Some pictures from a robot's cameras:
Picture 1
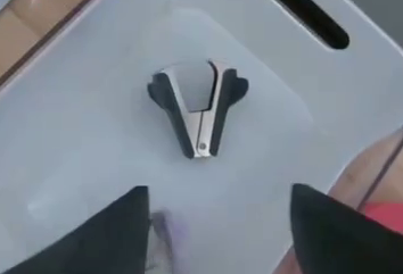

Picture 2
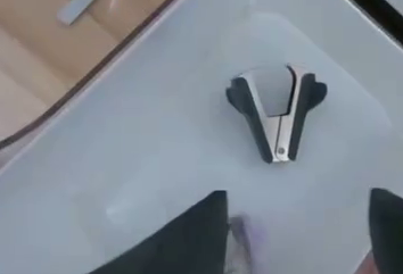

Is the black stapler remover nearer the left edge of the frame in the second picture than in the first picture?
no
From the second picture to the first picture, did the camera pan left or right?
right
